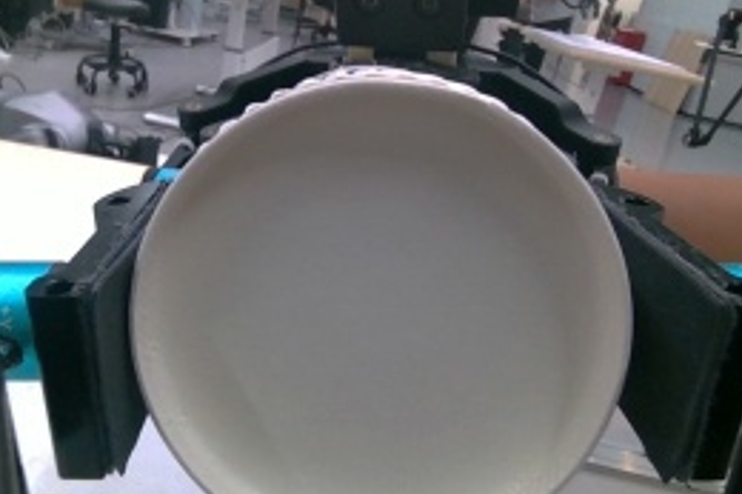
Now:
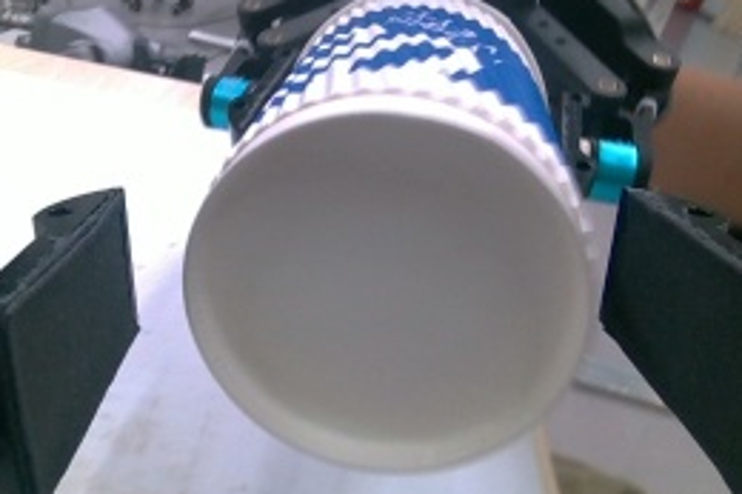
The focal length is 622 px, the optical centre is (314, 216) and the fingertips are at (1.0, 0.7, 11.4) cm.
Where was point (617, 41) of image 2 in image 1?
[559, 123]
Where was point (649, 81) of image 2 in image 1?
[595, 157]
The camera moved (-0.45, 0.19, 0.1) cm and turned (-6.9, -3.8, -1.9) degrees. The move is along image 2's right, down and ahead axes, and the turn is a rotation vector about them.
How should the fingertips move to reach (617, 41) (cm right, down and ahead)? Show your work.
In image 1: (559, 123)
Lens distortion: too large to triangulate
Depth by eye: about 17.5 cm
Right of the camera = (x - centre x) * depth / focal length = (617 - 314) * 17.5 / 622 = 8.5 cm
Down from the camera = (y - centre y) * depth / focal length = (41 - 216) * 17.5 / 622 = -4.9 cm
From the fingertips = (right, down, depth) - fingertips = (8.5, -4.9, 17.5) - (1.0, 0.7, 11.4) = (7.5, -5.6, 6.1) cm
Between the fingers? no
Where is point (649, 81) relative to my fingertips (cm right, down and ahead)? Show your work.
In image 1: (595, 157)
Lens distortion: small
Without the rotation = (595, 157) rotated by (6.9, 3.8, 1.9) degrees = (655, 87)
Disparity in x = 655 - 649 = 6 px, too small to triangulate
Depth by eye: about 16.8 cm
Right of the camera = (x - centre x) * depth / focal length = (649 - 314) * 16.8 / 622 = 9.0 cm
Down from the camera = (y - centre y) * depth / focal length = (81 - 216) * 16.8 / 622 = -3.6 cm
From the fingertips = (right, down, depth) - fingertips = (9.0, -3.6, 16.8) - (1.0, 0.7, 11.4) = (8.0, -4.3, 5.4) cm
Between the fingers? no
